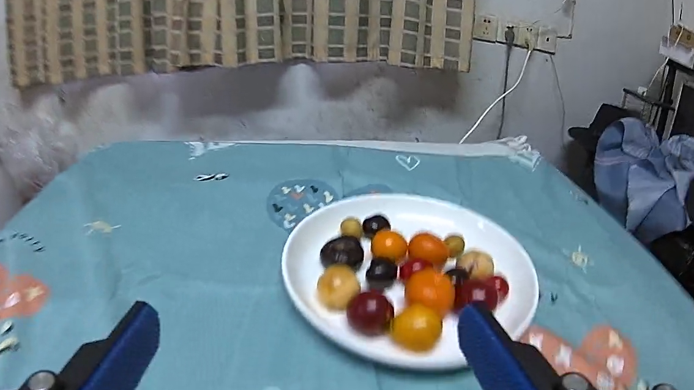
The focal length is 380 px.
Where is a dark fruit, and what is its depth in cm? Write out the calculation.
Location: (346, 248)
Opposite edges: (321, 250), (363, 254)
Size in the image = √((363 - 321)² + (254 - 250)²) = 42 px
Real size ≈ 4.3 cm
Distance from the camera = focal length · real size / size in the image = 380 · 4.3 / 42 = 38.9 cm
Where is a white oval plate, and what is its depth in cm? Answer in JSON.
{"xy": [410, 215], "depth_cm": 44.7}
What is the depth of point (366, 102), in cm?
112.6
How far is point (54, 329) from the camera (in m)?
0.28
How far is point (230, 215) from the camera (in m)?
0.47
